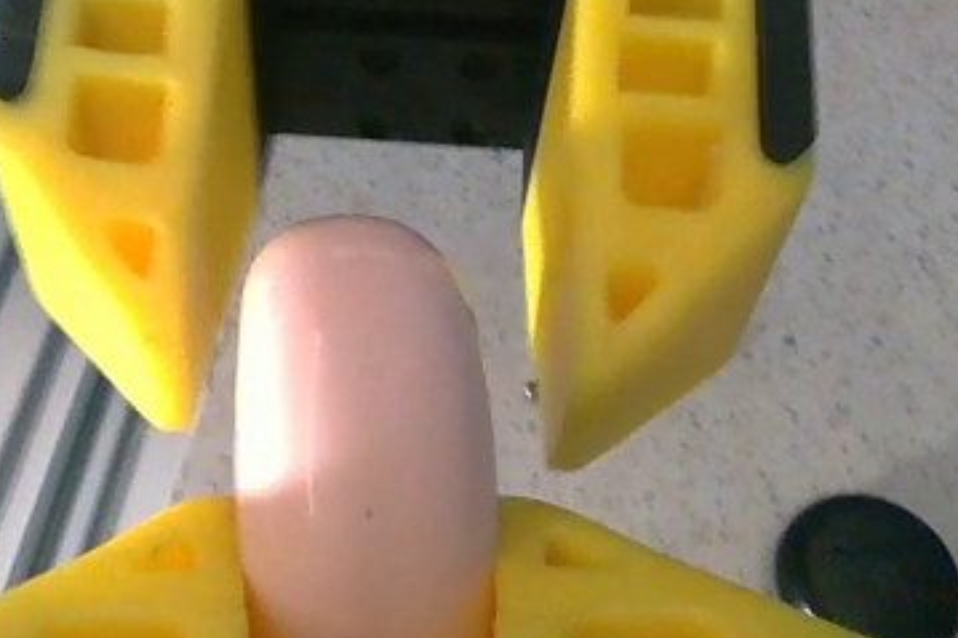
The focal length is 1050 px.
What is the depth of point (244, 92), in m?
0.137
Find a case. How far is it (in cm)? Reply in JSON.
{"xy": [358, 433], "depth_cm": 7.4}
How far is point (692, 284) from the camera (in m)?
0.104
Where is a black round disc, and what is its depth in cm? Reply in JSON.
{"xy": [865, 577], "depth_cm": 28.4}
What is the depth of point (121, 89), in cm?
11.4
